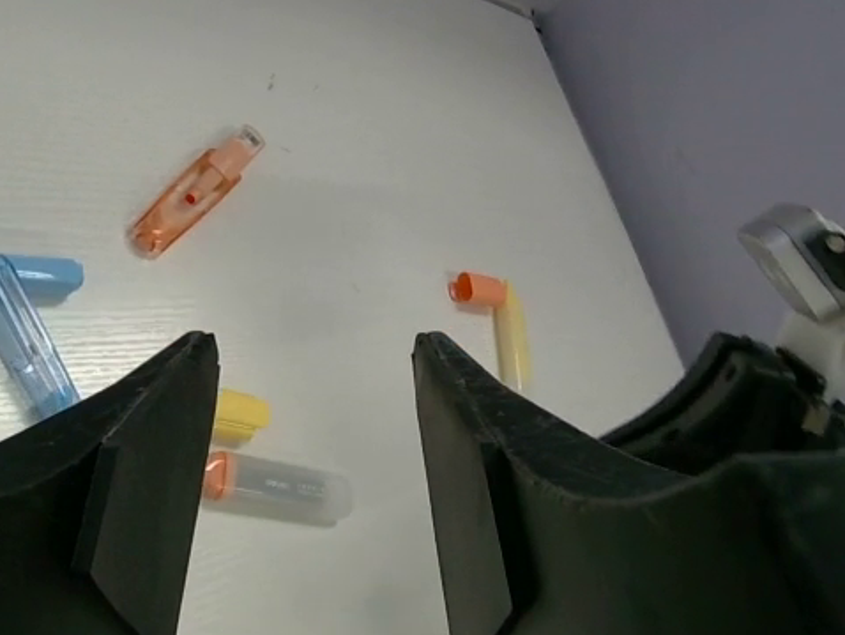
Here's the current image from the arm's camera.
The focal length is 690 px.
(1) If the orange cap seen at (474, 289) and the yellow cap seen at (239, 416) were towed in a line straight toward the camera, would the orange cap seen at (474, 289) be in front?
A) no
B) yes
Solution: A)
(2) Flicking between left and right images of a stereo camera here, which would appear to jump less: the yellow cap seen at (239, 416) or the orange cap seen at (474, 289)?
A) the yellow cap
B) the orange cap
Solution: B)
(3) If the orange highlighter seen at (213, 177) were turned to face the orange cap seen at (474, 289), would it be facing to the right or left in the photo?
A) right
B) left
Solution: A)
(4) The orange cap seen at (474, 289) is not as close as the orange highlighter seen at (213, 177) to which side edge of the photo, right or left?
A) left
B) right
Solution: A)
